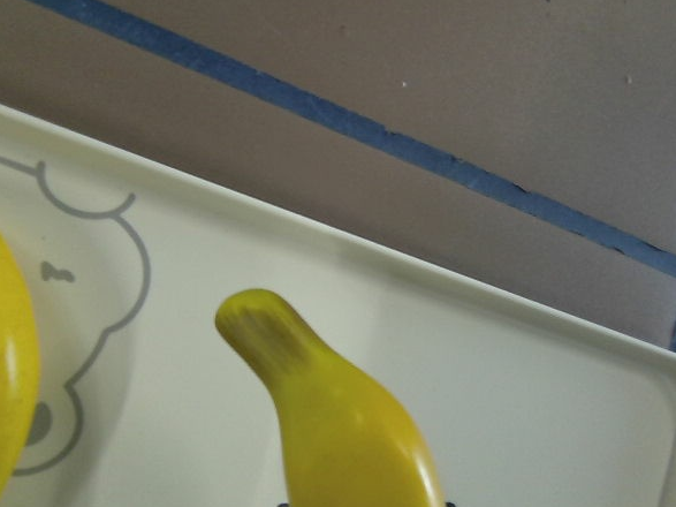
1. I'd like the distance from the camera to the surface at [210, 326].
It's about 188 millimetres away.
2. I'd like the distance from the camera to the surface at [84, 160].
It's about 174 millimetres away.
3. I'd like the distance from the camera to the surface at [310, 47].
It's about 200 millimetres away.
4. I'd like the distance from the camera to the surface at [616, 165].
It's about 241 millimetres away.
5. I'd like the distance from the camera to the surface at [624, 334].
It's about 232 millimetres away.
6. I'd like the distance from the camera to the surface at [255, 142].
It's about 194 millimetres away.
